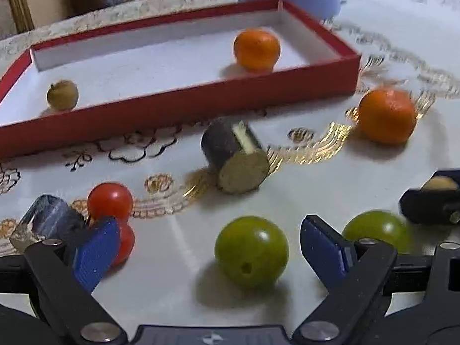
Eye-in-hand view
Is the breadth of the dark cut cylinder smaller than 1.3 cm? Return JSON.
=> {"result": false}
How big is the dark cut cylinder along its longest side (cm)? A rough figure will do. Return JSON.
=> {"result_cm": 5}
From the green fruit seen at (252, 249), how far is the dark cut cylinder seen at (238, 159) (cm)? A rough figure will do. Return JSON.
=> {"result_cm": 6}
